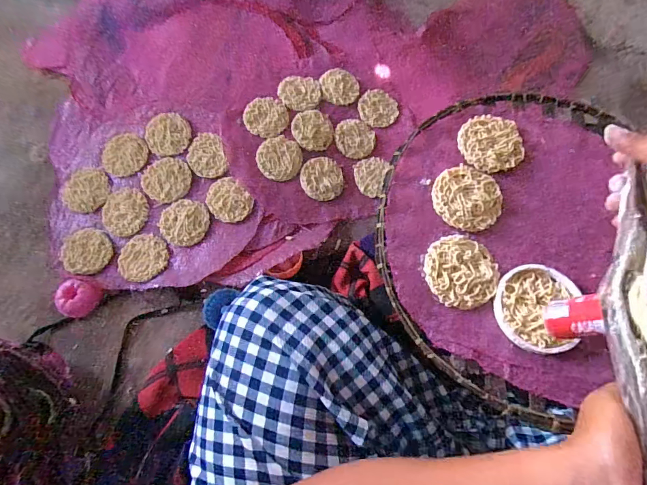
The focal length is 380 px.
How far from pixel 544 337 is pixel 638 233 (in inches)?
4.84

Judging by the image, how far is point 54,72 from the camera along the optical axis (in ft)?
2.382

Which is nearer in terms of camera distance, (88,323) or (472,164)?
(472,164)

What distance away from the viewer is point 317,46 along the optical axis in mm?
745

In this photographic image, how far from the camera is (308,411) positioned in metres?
0.360

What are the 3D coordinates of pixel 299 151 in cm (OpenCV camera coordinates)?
(-4.1, -15.6, 65.7)

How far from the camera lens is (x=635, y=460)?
239 millimetres

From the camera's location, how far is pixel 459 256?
39.8 cm

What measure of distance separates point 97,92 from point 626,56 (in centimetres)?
105.1

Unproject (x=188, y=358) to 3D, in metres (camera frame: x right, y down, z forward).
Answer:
(-0.199, 0.171, 0.564)

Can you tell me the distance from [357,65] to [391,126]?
0.143 metres

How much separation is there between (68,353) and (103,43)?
1.799 ft

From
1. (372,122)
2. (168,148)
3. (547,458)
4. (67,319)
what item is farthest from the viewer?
(372,122)

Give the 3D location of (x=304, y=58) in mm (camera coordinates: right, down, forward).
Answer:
(-36, -349, 729)

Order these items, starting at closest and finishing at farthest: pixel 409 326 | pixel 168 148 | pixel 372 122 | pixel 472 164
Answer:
pixel 409 326 < pixel 472 164 < pixel 168 148 < pixel 372 122

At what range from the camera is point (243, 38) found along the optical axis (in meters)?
0.729

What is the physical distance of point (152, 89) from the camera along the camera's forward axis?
2.248 feet

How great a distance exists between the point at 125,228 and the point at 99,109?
229mm

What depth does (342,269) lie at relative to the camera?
61.1 centimetres

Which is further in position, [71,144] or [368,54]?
[368,54]

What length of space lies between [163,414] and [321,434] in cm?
28.0

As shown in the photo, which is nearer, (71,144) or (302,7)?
(71,144)

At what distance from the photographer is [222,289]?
590 millimetres
